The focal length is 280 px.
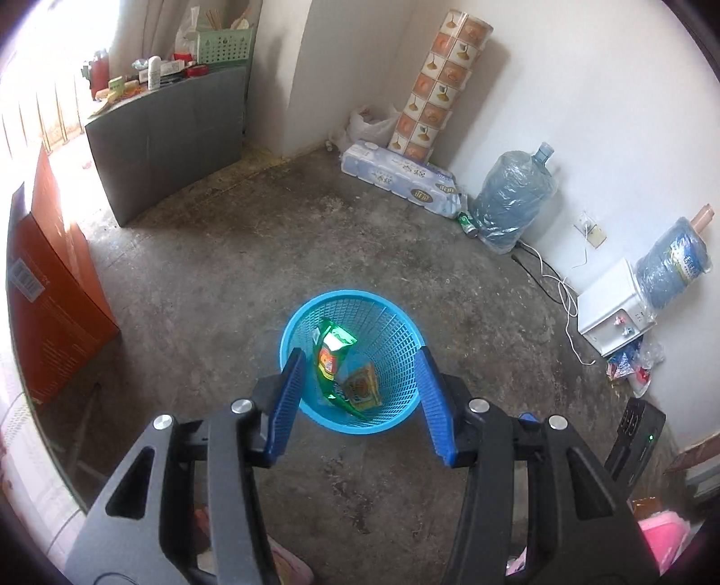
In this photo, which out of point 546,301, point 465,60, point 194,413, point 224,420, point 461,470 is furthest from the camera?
point 546,301

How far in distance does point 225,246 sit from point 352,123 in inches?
31.31

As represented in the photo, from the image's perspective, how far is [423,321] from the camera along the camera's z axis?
0.777 meters

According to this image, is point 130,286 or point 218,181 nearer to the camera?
point 130,286

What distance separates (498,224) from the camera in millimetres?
993

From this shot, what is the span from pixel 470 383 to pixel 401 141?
3.179ft

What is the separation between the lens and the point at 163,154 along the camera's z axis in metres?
0.625

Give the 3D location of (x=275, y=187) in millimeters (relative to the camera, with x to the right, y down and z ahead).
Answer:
(-313, -355, 914)

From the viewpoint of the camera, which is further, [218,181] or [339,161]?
[339,161]

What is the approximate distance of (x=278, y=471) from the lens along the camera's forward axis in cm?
47.0

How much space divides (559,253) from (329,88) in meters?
1.275

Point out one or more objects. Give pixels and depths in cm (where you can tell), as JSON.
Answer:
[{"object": "green snack bag", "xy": [331, 356], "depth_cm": 41.8}, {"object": "blue mesh basket", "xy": [396, 324]}, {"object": "grey cabinet", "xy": [167, 135], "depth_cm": 59.2}, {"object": "orange-brown carton", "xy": [50, 306]}, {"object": "white appliance", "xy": [614, 308]}, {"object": "orange-yellow wrapper", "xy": [360, 389], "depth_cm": 54.0}]

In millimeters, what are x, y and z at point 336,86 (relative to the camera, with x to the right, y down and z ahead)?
(-105, -812, 904)

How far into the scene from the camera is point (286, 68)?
710 millimetres

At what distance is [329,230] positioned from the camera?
2.844 feet

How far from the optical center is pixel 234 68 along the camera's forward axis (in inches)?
23.68

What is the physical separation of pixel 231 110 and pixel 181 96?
21.8cm

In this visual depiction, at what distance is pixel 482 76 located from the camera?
84.1 centimetres
